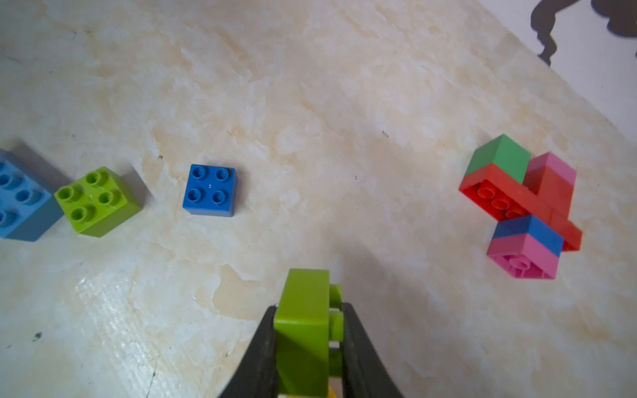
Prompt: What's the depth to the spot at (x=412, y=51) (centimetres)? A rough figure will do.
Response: 27 centimetres

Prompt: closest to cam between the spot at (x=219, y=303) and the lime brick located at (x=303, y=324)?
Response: the lime brick located at (x=303, y=324)

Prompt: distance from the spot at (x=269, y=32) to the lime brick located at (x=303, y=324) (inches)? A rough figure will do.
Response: 11 inches

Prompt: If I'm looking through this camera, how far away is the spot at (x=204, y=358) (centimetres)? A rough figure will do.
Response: 15 centimetres

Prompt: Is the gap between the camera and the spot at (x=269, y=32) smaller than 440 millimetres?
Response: yep

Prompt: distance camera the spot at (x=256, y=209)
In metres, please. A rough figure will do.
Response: 0.18 metres

